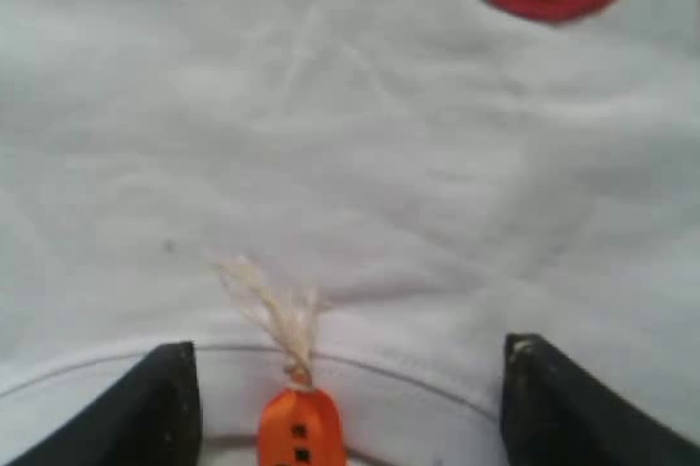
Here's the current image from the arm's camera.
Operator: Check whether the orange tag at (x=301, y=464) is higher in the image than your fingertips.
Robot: No
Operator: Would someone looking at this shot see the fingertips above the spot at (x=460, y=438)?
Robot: Yes
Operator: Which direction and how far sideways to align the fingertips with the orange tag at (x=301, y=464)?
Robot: Left by 0.9 cm
